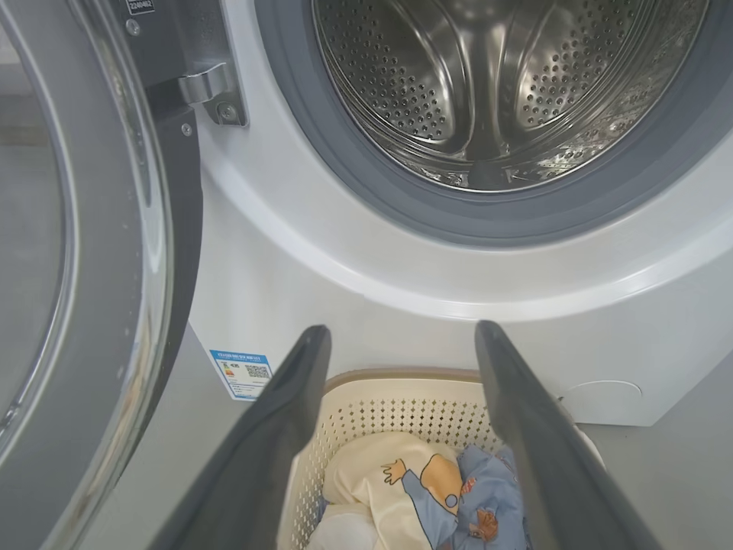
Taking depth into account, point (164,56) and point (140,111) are 122 mm apart.
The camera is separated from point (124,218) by 132 mm.
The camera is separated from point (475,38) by 470 mm.
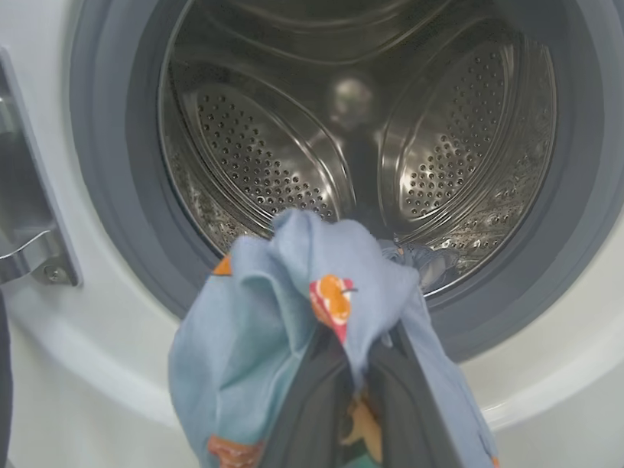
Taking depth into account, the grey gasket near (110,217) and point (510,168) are 477 mm apart.
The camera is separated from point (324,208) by 571 mm.
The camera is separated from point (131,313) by 269 mm.
